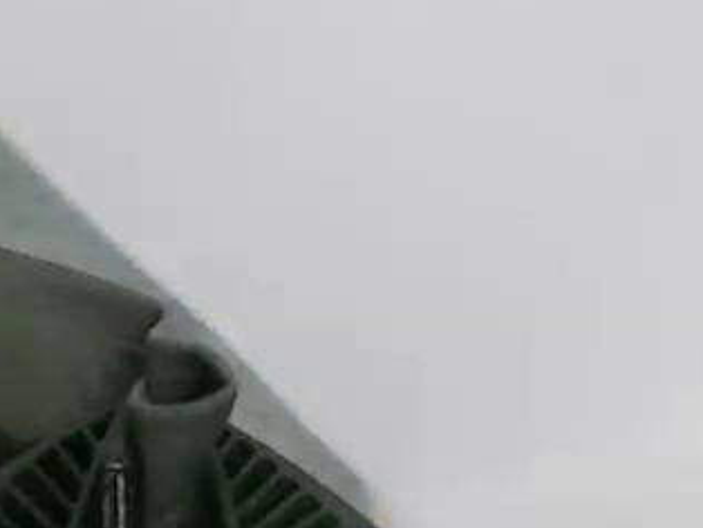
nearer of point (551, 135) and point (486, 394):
Point (551, 135)
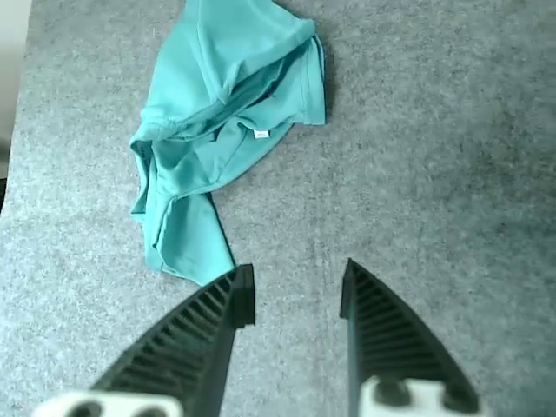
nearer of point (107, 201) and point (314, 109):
Point (314, 109)
